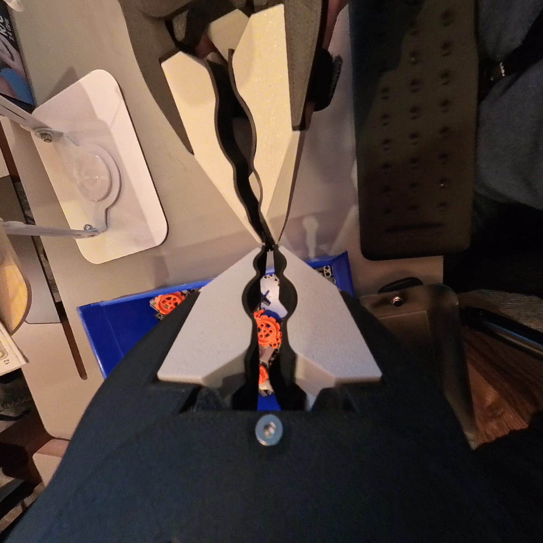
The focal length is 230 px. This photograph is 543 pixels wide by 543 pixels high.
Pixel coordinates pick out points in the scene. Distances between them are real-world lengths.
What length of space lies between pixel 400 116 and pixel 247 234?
0.20m

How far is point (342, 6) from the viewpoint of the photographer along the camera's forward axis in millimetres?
115

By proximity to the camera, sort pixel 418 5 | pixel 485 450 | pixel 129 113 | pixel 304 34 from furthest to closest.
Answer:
pixel 129 113 → pixel 485 450 → pixel 418 5 → pixel 304 34

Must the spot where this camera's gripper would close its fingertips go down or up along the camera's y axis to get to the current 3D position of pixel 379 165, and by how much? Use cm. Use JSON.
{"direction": "up", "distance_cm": 8.8}

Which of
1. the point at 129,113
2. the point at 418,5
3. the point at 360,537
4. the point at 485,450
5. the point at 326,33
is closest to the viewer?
the point at 360,537

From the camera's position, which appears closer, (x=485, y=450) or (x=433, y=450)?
(x=433, y=450)

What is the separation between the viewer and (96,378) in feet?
1.40

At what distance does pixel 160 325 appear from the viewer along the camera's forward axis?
0.260 ft

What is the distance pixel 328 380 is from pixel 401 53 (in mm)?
276

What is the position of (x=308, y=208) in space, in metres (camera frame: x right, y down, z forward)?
(0.044, -0.074, 0.268)

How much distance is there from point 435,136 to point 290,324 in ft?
0.78

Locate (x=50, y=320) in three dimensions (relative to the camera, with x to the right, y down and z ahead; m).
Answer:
(-0.407, 0.091, 0.419)

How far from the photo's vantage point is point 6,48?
0.29 m

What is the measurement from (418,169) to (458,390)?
0.25 meters

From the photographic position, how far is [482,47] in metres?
0.18

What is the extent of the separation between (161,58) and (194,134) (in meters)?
0.03

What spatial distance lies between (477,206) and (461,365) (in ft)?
0.56

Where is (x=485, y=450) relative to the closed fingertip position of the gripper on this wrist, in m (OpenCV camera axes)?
(0.205, 0.188, 0.067)

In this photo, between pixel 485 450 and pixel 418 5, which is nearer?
pixel 418 5

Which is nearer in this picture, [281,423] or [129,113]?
[281,423]

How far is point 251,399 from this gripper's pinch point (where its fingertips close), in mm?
249

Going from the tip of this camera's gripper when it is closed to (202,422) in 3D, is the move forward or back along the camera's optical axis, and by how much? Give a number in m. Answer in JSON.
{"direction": "back", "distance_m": 0.101}

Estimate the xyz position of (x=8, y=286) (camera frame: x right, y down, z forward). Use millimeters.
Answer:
(-208, 12, 180)

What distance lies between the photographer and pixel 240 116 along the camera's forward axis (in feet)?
0.58

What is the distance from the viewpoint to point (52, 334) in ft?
1.40

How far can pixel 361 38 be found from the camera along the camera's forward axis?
206 millimetres

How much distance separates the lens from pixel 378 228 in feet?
0.78
